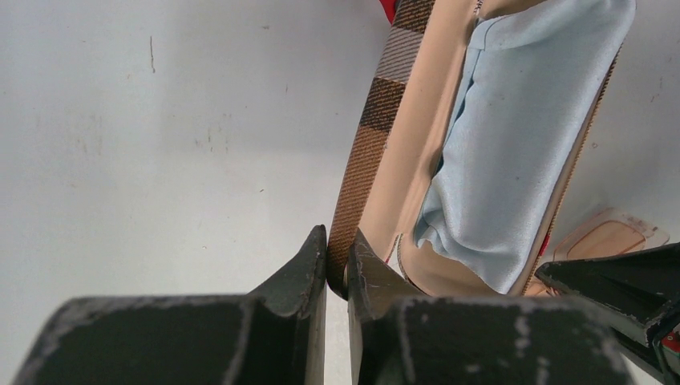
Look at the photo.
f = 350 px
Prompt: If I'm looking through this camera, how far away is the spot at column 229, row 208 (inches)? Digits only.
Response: 10.2

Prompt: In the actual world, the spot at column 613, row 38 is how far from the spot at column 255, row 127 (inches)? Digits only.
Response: 8.2

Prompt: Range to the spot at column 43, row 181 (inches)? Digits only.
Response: 9.9

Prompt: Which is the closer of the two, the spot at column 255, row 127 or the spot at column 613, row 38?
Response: spot at column 613, row 38

